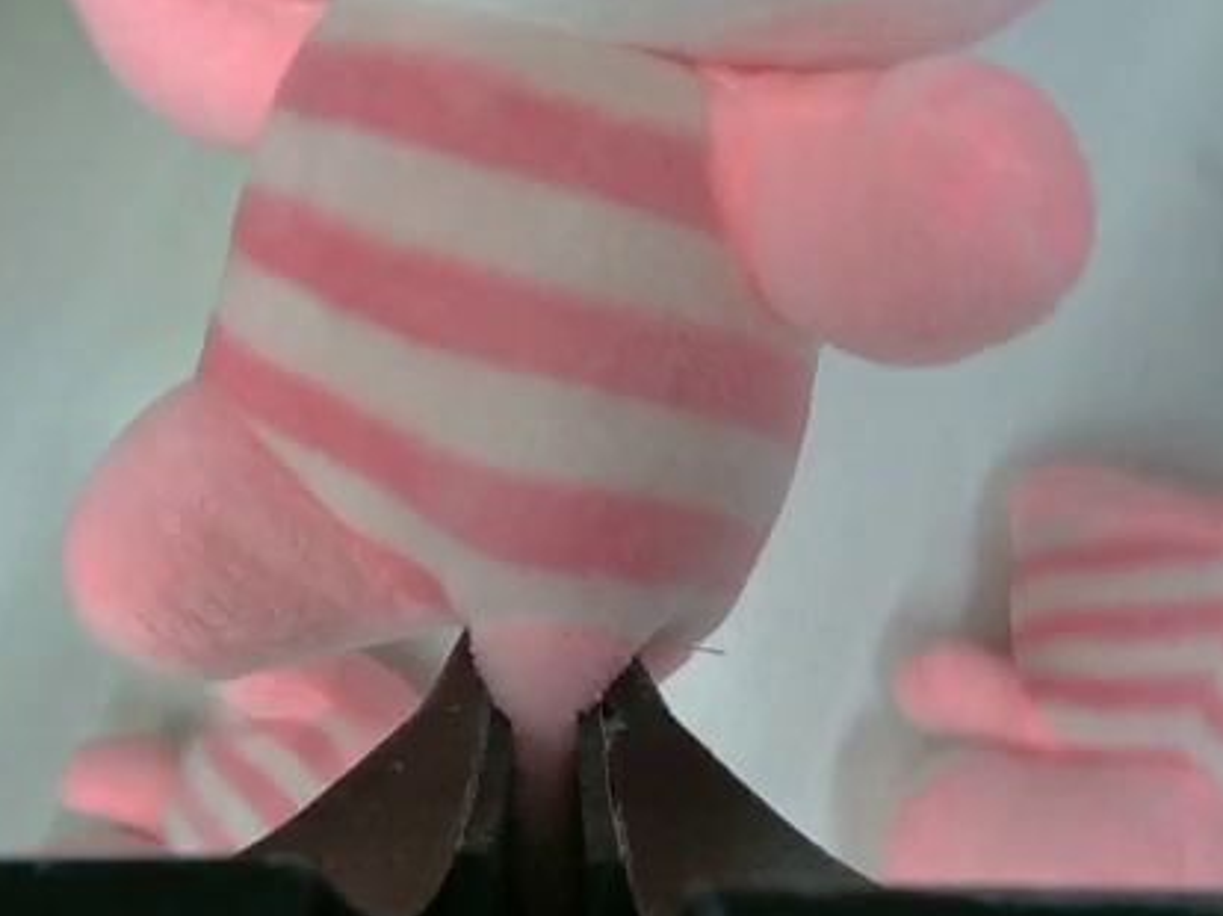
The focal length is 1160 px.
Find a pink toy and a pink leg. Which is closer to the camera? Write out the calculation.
Pink toy: pixel (1189, 627), depth ~ 31.1 cm
Pink leg: pixel (211, 568), depth ~ 13.1 cm
Depths: 13.1 < 31.1
Answer: pink leg
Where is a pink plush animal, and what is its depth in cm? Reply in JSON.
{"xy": [624, 128], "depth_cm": 12.3}
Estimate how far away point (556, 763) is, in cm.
9.8
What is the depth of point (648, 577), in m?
0.126
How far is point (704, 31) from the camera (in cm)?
12.4
